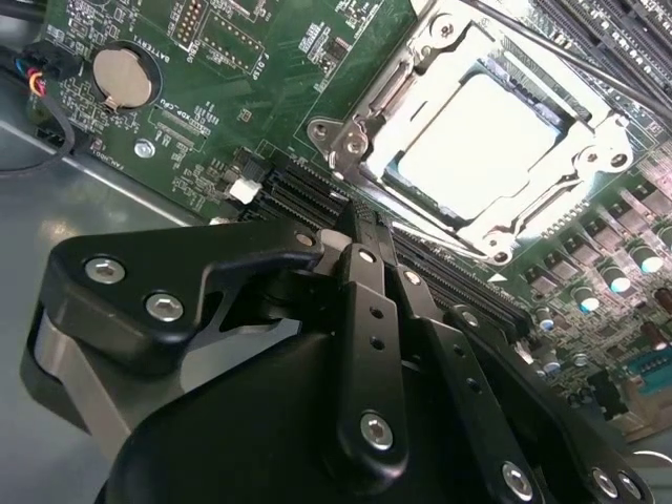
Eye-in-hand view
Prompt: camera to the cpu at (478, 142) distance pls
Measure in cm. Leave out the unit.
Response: 14.3

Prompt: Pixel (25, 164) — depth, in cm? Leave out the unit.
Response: 14.9

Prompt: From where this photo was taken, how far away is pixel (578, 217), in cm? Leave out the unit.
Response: 16.6

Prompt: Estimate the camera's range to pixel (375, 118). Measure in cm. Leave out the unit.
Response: 14.3

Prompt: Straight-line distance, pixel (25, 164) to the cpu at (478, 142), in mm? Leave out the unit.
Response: 161

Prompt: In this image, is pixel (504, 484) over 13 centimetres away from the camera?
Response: no

